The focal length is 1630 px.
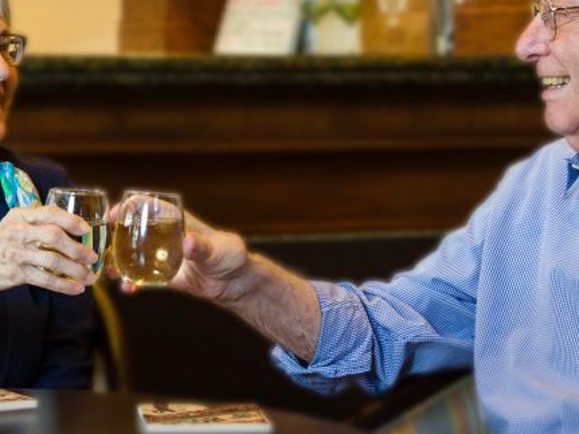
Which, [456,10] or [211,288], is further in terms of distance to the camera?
[456,10]

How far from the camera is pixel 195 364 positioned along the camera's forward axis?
9.88 feet

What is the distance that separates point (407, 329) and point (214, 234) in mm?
331

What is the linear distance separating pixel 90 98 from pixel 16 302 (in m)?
0.84

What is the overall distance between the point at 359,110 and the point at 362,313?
1.05 m

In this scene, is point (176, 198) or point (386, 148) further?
point (386, 148)

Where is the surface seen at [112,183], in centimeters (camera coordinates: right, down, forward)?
(-32, -6, 291)

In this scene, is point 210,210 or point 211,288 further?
point 210,210

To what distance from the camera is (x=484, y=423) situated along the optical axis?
229 centimetres

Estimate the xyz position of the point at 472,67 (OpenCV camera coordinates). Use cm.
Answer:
(34, -28, 307)

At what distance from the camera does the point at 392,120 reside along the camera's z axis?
10.2 feet

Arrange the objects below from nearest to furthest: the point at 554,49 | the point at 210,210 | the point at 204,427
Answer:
the point at 204,427 → the point at 554,49 → the point at 210,210

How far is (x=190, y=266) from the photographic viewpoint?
6.39 feet

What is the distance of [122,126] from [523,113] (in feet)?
2.65

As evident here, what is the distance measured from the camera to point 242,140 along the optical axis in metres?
2.97

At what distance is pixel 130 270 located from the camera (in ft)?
5.74

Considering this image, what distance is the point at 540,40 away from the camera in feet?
6.73

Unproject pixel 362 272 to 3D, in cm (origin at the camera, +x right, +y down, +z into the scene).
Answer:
(14, 11, 314)

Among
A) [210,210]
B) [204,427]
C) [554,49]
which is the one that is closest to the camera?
[204,427]

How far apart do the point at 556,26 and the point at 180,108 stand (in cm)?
102

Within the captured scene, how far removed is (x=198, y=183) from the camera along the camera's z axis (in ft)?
9.78

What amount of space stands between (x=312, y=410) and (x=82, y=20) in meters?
2.80

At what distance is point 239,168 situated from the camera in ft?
9.88
